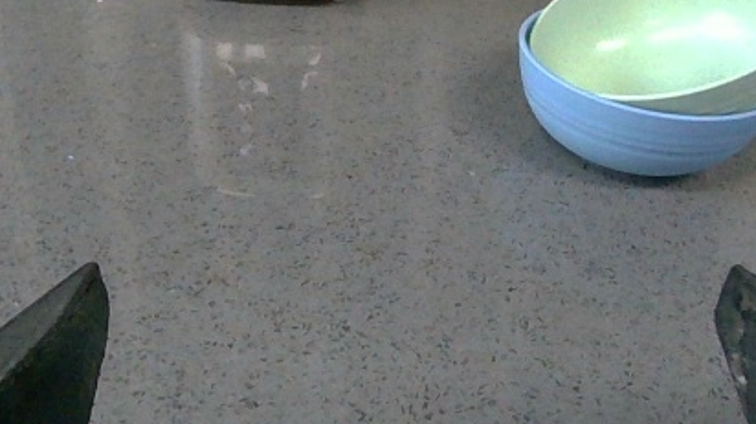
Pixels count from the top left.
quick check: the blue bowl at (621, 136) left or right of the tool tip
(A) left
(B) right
(B)
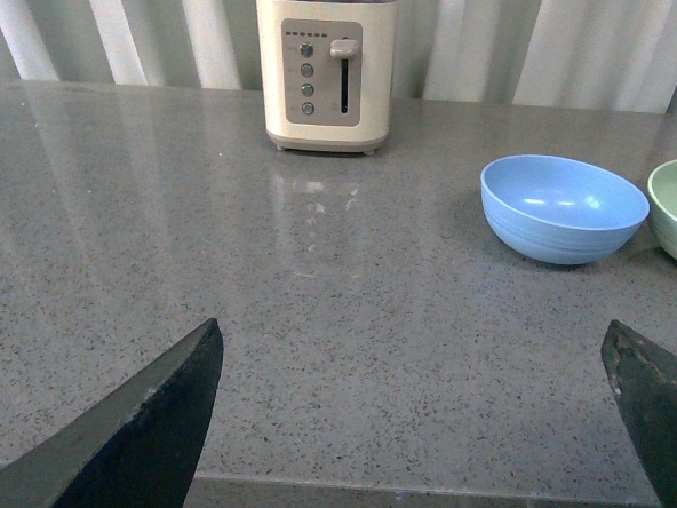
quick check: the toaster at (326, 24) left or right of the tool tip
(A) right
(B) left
(B)
